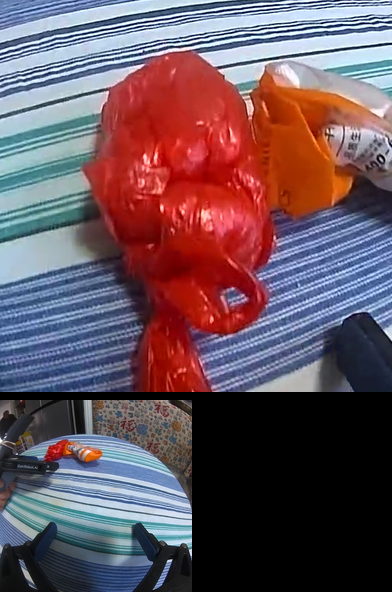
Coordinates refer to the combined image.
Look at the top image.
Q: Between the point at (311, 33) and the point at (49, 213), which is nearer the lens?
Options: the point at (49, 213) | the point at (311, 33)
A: the point at (49, 213)
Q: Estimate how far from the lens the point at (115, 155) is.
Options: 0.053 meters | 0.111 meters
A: 0.111 meters
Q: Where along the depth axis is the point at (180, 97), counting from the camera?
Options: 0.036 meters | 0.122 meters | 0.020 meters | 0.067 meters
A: 0.122 meters
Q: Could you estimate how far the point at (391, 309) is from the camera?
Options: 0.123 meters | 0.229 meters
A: 0.123 meters
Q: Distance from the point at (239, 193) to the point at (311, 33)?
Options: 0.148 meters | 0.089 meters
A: 0.148 meters
